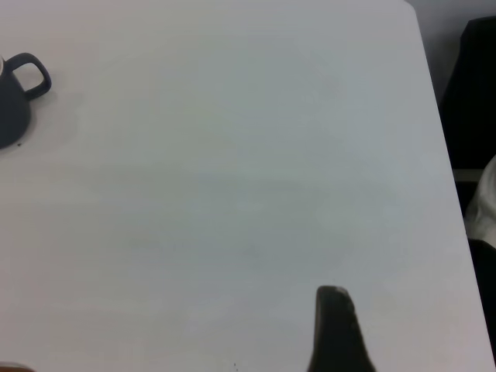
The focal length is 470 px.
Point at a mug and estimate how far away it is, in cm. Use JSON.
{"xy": [14, 98], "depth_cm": 51.0}
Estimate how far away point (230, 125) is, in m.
0.578
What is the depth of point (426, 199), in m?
0.539
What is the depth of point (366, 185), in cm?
54.4
